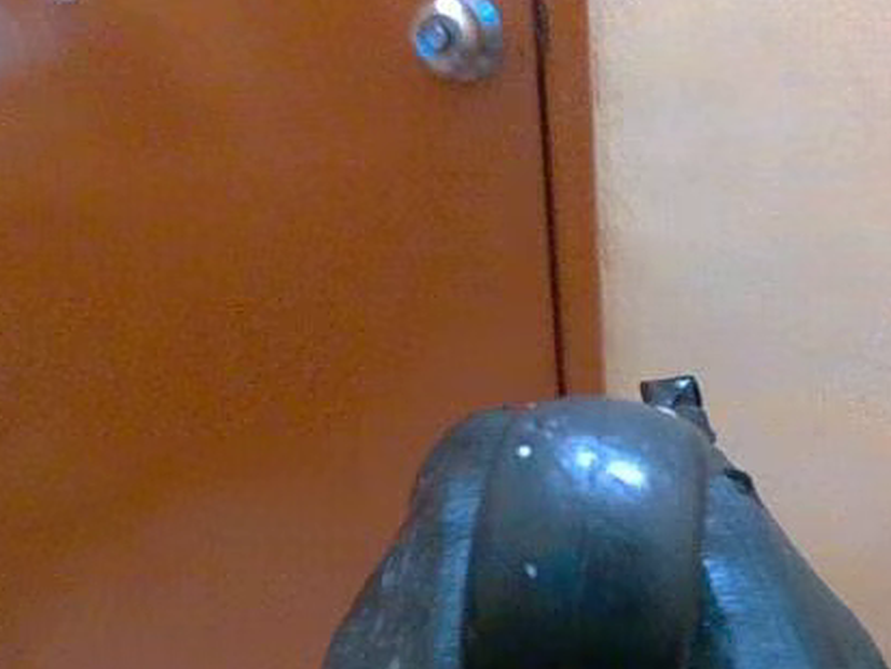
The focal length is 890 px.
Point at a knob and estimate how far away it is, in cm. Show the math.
Position in the image: (456, 33)
Endpoints: (410, 34), (501, 34)
Span in the image = 501 - 410 = 91 px
Real span ~ 6.2 cm
Distance from the camera = focal length * real span / span in the image = 890 * 6.2 / 91 = 60.6 cm
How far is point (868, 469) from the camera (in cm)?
65.9
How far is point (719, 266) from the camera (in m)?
0.635
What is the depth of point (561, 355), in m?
0.685
